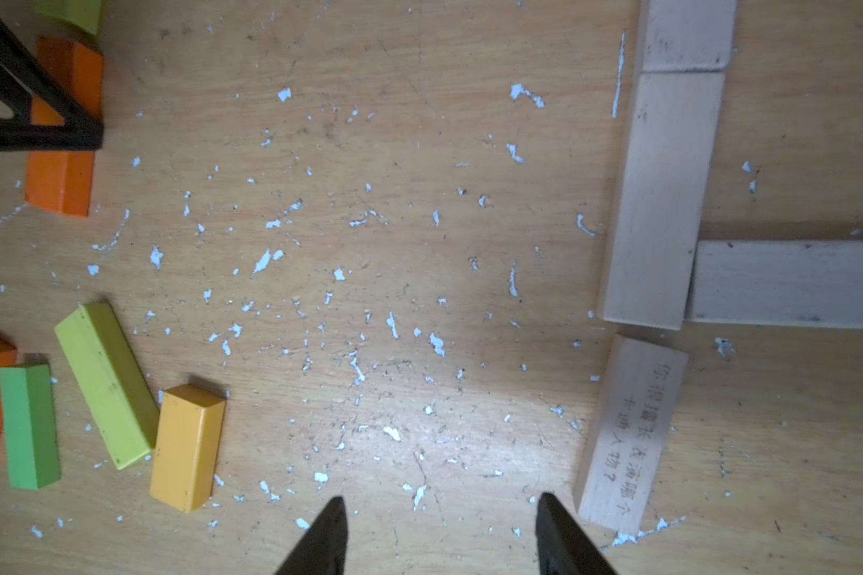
I want to know how far the green block at pixel column 96, row 347 is from the camera.
20.4 centimeters
What length does the green block at pixel column 96, row 347 have?
8.9 centimeters
